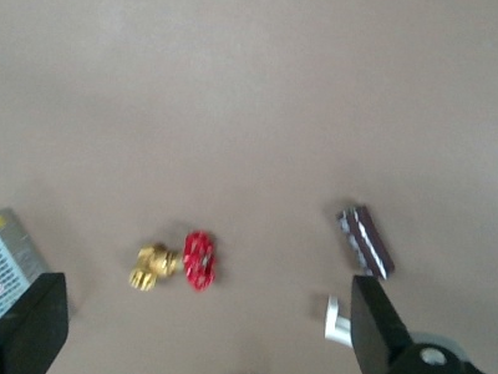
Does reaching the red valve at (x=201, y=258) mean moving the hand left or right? Left.
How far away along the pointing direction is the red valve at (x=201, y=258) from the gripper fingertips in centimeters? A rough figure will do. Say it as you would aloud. Twenty-five centimetres.
